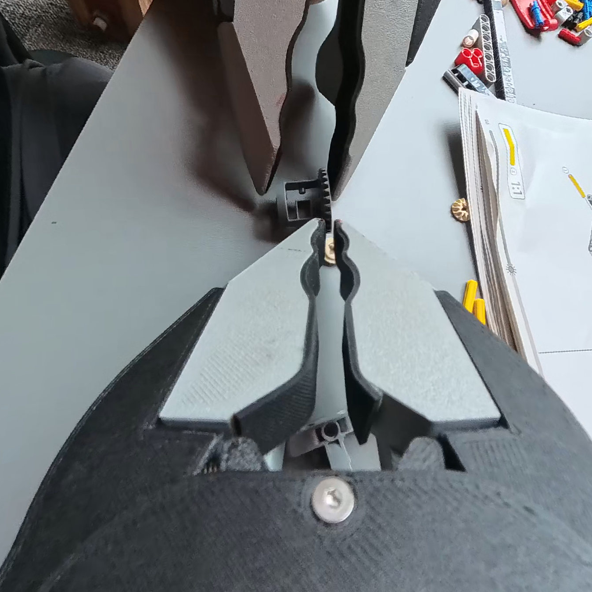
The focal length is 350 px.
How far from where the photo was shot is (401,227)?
0.569 feet

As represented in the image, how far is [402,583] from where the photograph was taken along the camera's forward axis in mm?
46

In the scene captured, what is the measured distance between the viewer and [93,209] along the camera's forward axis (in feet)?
0.500

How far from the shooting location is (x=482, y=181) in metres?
0.177

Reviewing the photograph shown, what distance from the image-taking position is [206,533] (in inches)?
2.04

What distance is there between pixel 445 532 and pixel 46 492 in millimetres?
59

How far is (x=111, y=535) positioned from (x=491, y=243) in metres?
0.183

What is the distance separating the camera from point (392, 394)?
0.069 m

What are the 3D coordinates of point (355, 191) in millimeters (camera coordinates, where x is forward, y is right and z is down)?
(173, 31, -55)

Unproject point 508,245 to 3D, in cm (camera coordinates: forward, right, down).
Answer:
(17.0, 11.0, -2.7)

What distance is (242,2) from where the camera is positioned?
10.6cm

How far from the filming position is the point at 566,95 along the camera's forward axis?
0.210 meters

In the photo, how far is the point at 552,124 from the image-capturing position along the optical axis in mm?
199

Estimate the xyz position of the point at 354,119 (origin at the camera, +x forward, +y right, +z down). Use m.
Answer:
(0.137, 0.025, -0.074)
